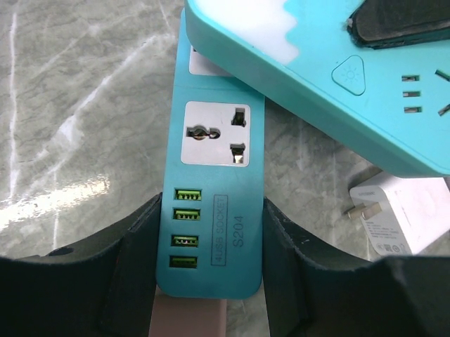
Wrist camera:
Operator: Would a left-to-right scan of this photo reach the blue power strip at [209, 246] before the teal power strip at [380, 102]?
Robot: yes
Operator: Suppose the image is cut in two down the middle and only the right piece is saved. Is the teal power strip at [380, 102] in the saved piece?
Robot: yes
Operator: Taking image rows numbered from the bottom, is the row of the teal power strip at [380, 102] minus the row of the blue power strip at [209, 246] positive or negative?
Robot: positive
